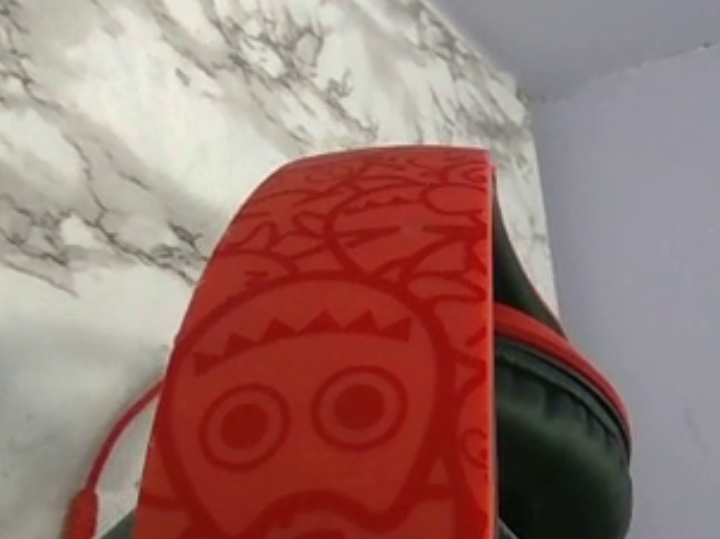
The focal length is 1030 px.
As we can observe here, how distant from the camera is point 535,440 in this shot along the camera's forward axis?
185mm

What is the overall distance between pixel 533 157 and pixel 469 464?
0.677 metres

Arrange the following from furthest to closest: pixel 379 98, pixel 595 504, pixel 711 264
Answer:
1. pixel 711 264
2. pixel 379 98
3. pixel 595 504

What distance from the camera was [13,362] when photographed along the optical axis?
10.71 inches

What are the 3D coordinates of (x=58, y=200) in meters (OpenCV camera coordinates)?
(-0.088, -0.019, 0.304)

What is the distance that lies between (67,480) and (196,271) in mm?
99

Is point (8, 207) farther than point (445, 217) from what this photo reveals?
Yes

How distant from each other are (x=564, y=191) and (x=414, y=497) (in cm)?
70.7

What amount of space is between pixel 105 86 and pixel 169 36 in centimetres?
4.9

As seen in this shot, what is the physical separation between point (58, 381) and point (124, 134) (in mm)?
92

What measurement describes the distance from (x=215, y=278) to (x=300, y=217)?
0.014 meters

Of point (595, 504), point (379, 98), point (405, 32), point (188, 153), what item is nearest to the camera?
point (595, 504)

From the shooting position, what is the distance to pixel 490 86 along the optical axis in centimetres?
70.1

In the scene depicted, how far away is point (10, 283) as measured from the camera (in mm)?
279

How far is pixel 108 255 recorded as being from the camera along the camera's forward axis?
12.47 inches

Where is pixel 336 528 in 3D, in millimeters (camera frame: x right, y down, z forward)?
(-2, 25, 97)

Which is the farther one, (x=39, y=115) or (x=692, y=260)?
(x=692, y=260)

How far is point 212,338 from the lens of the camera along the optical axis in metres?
0.112

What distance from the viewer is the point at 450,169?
0.137 meters

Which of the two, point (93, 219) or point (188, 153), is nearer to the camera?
point (93, 219)

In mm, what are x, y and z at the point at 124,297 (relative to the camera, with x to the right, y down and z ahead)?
(-73, 9, 319)

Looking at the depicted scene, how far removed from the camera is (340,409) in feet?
0.340

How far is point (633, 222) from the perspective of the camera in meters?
0.755
